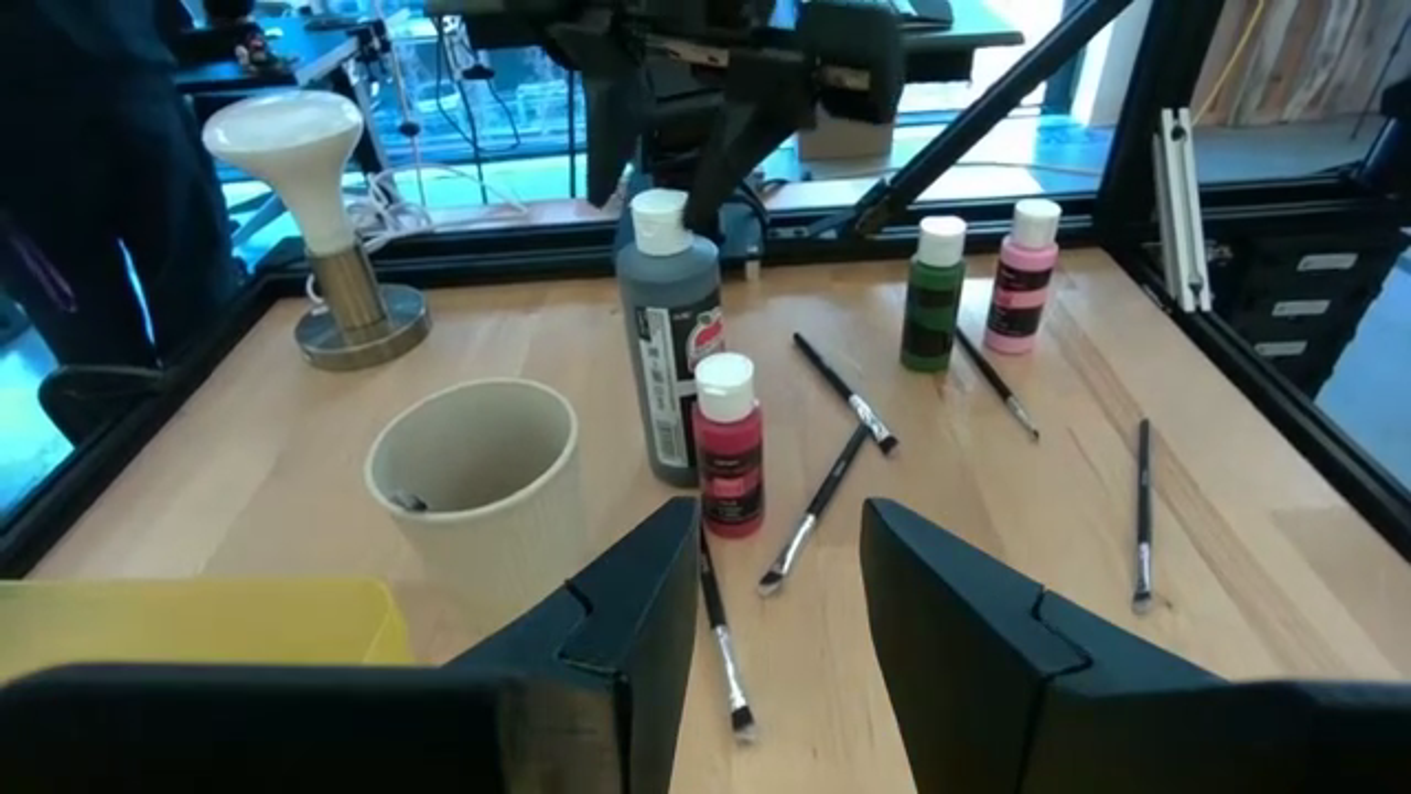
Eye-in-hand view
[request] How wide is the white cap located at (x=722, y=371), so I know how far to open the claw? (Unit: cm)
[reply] 2.5 centimeters
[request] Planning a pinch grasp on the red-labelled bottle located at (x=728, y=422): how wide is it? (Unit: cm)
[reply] 3.1 centimeters
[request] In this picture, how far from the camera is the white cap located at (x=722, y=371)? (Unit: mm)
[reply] 326 millimeters
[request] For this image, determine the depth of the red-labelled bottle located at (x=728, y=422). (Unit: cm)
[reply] 33.1 centimeters
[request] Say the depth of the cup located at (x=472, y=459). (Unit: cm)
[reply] 32.4 centimeters
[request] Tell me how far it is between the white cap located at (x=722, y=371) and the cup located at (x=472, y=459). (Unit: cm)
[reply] 12.0 centimeters
